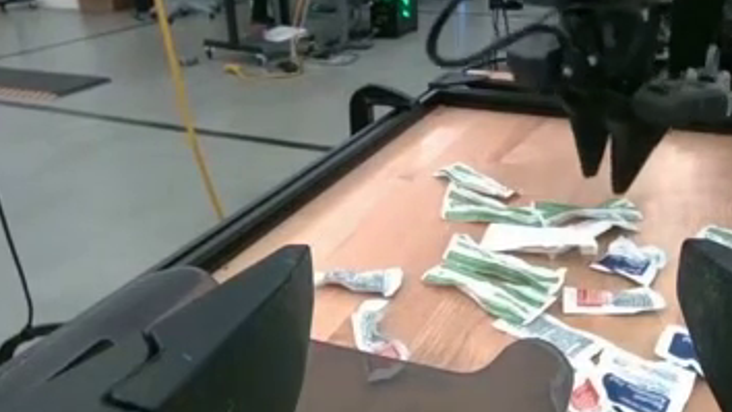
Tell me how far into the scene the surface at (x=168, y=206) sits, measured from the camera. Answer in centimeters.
253.8 centimeters
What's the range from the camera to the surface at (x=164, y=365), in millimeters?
71 millimeters
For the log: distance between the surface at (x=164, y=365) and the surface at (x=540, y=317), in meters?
0.353 meters
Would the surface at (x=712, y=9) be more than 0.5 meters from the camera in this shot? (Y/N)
Y
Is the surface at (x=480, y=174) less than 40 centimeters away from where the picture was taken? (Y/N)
N
